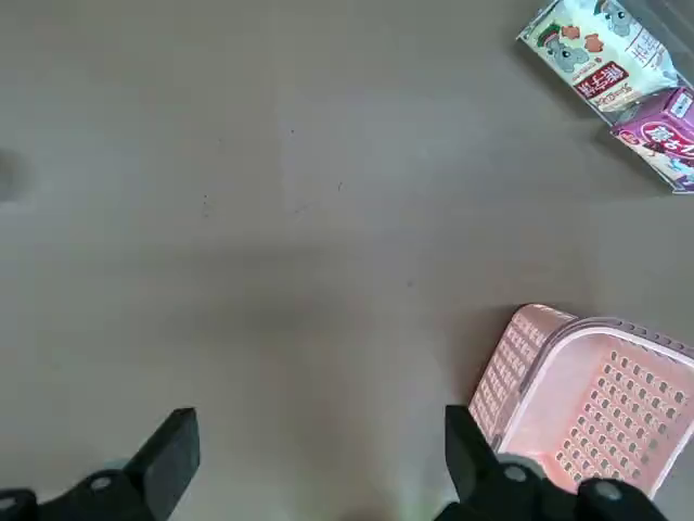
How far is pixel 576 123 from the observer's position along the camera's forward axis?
579 mm

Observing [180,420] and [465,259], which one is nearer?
[180,420]

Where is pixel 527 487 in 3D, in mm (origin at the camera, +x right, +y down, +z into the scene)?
(39, 49, 90)

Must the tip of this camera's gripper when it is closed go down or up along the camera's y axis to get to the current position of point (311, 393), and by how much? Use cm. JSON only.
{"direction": "down", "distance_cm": 15.2}

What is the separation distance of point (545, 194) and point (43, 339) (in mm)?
791

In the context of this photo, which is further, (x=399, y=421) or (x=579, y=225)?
(x=399, y=421)

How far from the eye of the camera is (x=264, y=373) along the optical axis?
0.657m

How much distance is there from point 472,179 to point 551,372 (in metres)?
0.321

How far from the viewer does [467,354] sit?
0.646m

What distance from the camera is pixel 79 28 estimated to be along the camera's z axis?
0.567 meters

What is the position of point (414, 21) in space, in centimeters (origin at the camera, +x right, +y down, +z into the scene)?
(8.9, -32.3, 55.9)

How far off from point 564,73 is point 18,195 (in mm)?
772

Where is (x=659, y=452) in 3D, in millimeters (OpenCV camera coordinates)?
(381, 232, 511)

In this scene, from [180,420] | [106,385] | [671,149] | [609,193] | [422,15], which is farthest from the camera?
[106,385]

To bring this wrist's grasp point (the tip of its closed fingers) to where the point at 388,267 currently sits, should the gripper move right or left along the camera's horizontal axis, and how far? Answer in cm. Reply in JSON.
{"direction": "right", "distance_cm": 6.8}

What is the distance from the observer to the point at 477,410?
2.043 feet

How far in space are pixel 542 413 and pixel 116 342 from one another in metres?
0.676

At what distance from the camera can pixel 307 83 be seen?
57.5 cm

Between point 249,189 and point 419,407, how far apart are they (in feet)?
1.392

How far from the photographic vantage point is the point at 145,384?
66.3 cm

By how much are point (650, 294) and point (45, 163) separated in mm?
910

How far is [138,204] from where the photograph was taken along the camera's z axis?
2.001 feet

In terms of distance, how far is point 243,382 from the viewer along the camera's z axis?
660 mm

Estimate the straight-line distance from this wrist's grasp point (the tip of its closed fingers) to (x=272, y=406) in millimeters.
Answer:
552

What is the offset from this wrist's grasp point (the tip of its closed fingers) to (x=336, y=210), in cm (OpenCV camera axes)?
(-0.8, -13.0, 45.1)

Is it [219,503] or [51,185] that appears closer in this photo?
[51,185]

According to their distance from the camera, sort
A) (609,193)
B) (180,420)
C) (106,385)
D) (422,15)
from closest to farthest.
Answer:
(180,420), (422,15), (609,193), (106,385)
